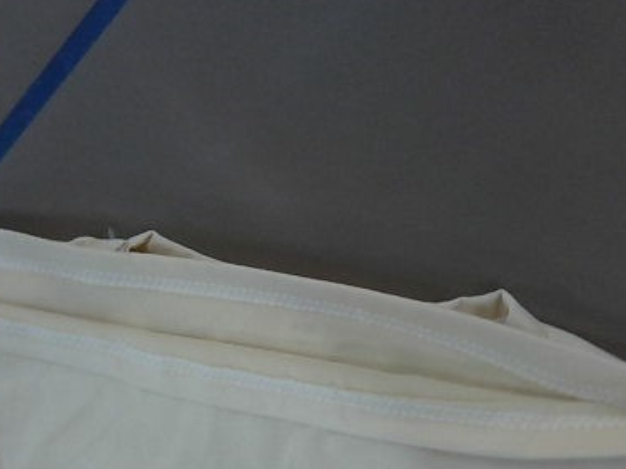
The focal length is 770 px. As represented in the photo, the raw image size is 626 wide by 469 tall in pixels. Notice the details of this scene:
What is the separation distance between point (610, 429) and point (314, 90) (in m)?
0.170

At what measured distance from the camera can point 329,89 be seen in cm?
30.6

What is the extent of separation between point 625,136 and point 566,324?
75mm

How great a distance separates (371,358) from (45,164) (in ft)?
0.541

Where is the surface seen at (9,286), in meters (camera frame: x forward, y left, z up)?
(0.341, 0.135, -0.023)

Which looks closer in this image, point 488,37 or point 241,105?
point 488,37

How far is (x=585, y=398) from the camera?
28.5 centimetres

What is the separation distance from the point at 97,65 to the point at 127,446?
6.59 inches

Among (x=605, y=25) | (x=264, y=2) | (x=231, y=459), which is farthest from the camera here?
(x=231, y=459)

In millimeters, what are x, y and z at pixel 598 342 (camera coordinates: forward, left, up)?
(301, -111, -42)

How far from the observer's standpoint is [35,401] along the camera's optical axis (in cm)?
35.2

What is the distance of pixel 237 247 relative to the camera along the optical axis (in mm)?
327

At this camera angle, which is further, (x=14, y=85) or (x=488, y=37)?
(x=14, y=85)

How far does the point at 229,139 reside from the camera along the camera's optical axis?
1.047ft

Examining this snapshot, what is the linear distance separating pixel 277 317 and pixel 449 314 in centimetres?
6.9

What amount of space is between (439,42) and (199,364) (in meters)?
0.162

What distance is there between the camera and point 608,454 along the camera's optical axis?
0.284 metres

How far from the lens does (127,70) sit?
1.060ft

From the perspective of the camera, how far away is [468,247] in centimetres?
30.5

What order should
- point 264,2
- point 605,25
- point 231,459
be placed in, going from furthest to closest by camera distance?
point 231,459
point 264,2
point 605,25

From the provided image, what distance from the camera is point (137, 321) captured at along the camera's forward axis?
32.9cm

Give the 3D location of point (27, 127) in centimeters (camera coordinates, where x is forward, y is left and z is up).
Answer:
(33.6, 12.5, 4.7)

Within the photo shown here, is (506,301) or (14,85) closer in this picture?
(506,301)
